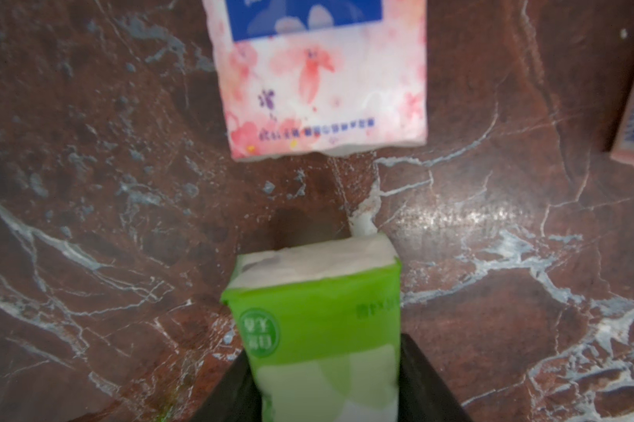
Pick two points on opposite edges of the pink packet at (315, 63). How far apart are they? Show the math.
Physical span: about 4.8 cm
Opposite edges: (215, 64), (425, 63)
Span in the image = sqrt((425 - 215)^2 + (64 - 63)^2) = 210 px
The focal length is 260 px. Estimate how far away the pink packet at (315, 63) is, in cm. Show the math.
Distance from the camera = focal length * physical span / span in the image = 260 * 4.8 / 210 = 5.9 cm
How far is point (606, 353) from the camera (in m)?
0.120
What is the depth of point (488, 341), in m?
0.119
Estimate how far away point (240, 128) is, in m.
0.065
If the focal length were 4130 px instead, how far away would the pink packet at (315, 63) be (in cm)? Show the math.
Distance from the camera = focal length * physical span / span in the image = 4130 * 4.8 / 210 = 94.4 cm
